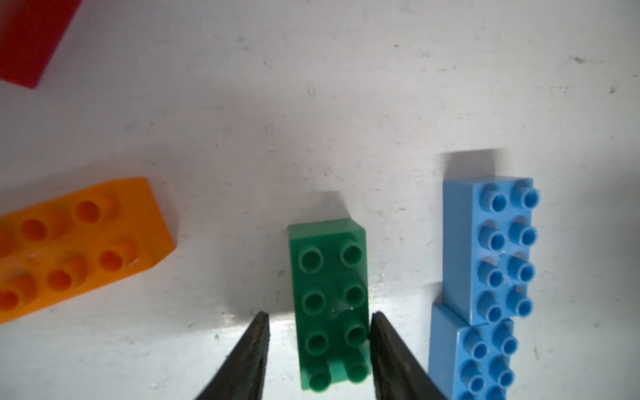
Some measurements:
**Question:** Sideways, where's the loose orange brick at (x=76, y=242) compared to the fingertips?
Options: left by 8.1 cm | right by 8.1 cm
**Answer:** left by 8.1 cm

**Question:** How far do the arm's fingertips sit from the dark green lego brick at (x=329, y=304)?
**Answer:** 1.0 cm.

